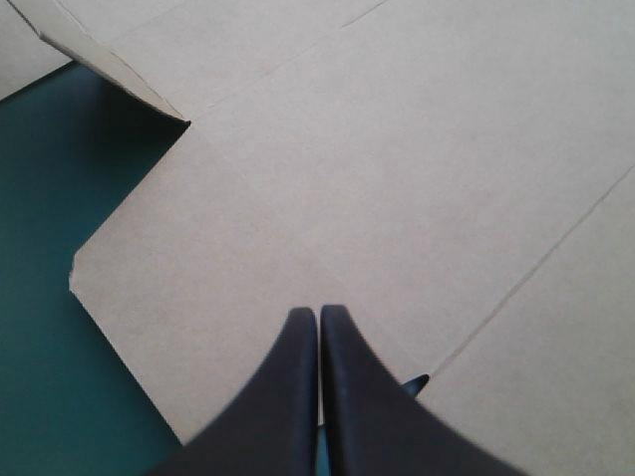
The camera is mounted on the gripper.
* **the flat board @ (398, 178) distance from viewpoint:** 28.2 centimeters
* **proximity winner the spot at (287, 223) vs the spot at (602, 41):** the spot at (287, 223)
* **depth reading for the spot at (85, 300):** 24.4 centimeters
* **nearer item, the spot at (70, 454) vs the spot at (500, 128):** the spot at (70, 454)
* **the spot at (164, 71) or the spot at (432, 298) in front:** the spot at (432, 298)
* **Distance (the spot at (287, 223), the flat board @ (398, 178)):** 7.0 centimeters
